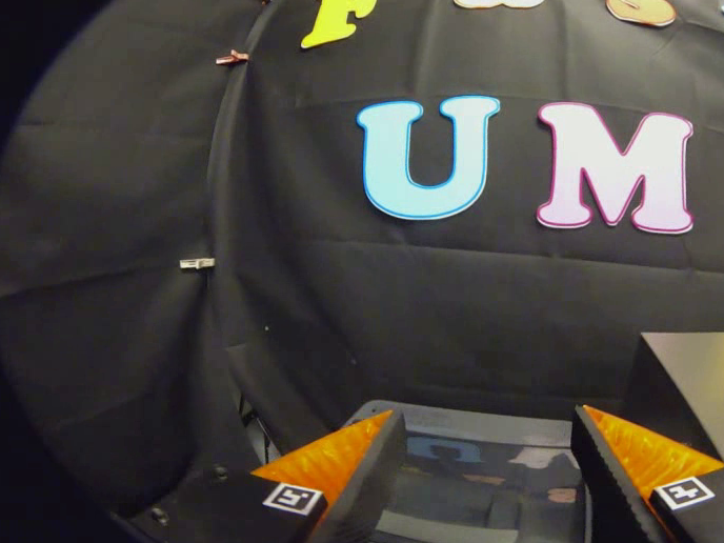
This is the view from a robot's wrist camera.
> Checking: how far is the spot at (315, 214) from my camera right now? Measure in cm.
86.1
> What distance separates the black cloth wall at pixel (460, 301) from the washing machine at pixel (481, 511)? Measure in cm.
50.5
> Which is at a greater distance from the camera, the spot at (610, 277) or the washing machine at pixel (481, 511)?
spot at (610, 277)
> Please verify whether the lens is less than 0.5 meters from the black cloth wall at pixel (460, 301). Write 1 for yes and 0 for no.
0
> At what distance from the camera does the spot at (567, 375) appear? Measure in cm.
63.7
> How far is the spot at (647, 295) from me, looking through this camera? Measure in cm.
52.7
